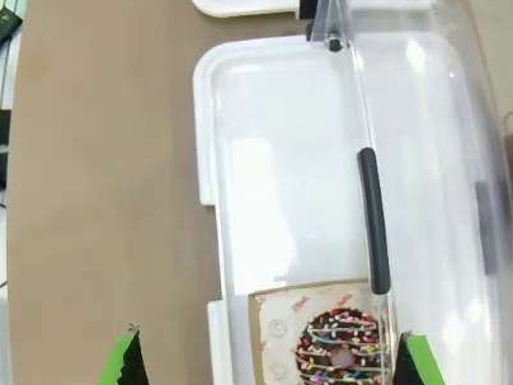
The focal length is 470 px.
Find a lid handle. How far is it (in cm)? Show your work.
Position in the image: (367, 162)
Edges: (367, 147), (381, 294)
Apparent size = √((381 - 367)² + (294 - 147)²) = 148 px
Real size ≈ 9.2 cm
Depth = focal length · real size / apparent size = 470 · 9.2 / 148 = 29.2 cm
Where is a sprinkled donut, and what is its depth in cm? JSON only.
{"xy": [342, 346], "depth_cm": 42.5}
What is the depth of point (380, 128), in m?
0.481
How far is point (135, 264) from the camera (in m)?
0.491
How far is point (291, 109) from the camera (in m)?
0.489
